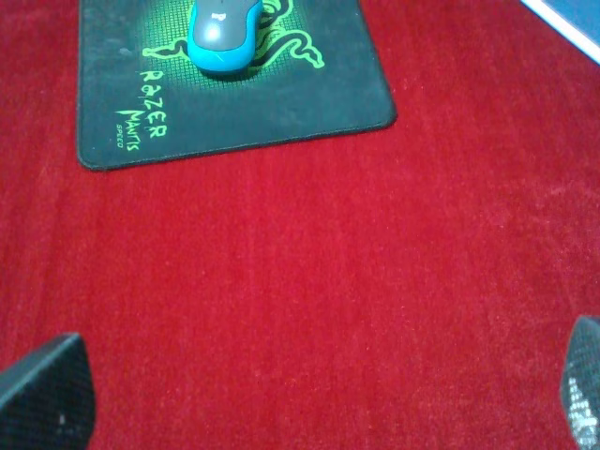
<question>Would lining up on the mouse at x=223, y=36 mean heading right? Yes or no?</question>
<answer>no</answer>
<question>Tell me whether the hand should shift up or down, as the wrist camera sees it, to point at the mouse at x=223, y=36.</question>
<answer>up</answer>
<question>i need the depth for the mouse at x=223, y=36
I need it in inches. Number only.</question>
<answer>17.7</answer>
